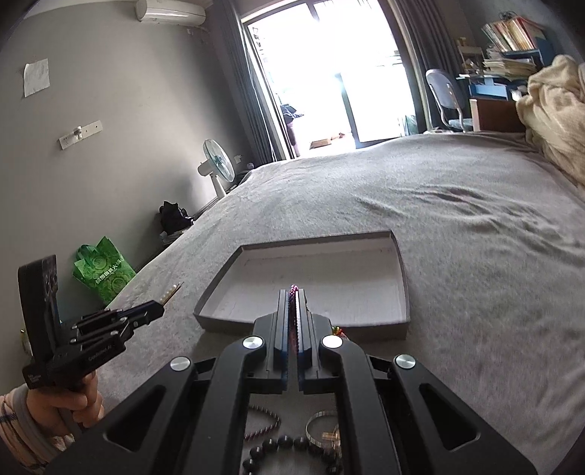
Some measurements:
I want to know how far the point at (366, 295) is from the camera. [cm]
30.8 centimeters.

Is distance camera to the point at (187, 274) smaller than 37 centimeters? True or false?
False.

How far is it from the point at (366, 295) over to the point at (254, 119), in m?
2.575 meters.

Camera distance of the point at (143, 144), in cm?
140.8 centimeters.

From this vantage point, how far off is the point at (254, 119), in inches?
93.9 inches.

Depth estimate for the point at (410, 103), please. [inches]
80.1 inches.

